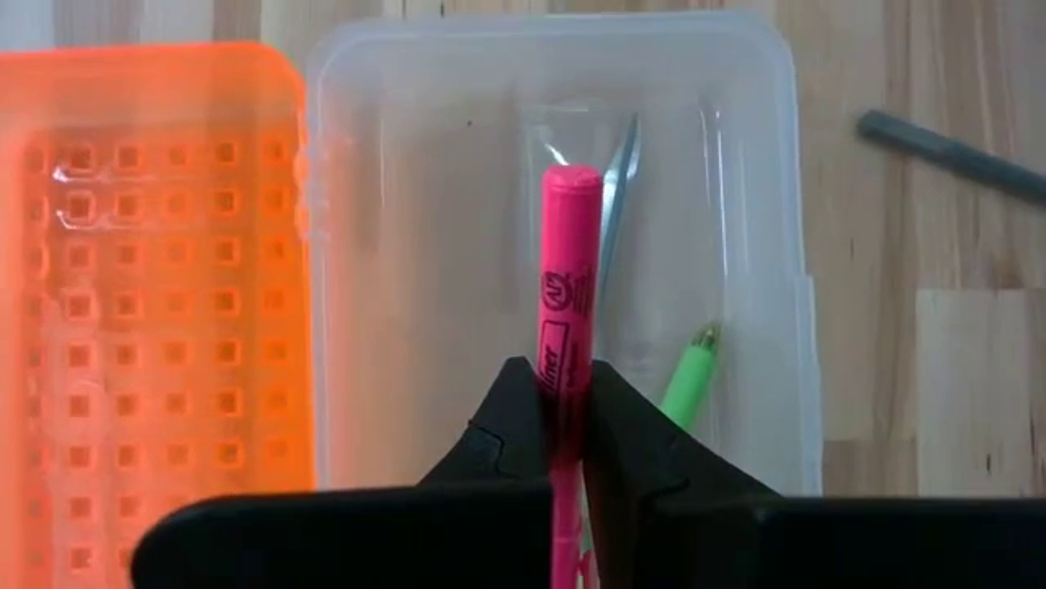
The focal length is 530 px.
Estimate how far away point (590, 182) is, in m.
0.079
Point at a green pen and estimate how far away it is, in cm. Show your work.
Pixel: (692, 368)
Endpoints: (675, 366), (711, 381)
Span in the image = √((711 - 675)² + (381 - 366)²) = 39 px
Physical span ≈ 1.2 cm
Distance from the camera = focal length · physical span / span in the image = 530 · 1.2 / 39 = 16.3 cm
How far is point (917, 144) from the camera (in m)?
0.171
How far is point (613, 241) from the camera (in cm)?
17.4
